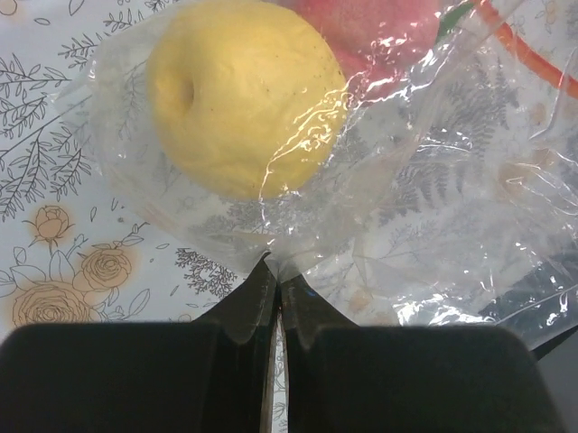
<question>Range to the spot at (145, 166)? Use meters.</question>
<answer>0.197 meters</answer>
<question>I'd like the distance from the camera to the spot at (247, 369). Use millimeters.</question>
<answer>49 millimeters</answer>
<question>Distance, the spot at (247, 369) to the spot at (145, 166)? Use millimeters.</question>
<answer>172 millimeters</answer>
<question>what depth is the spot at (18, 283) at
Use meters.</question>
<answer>0.197 meters</answer>
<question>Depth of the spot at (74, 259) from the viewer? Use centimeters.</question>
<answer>20.4 centimeters</answer>
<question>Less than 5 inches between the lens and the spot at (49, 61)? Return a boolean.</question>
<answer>false</answer>
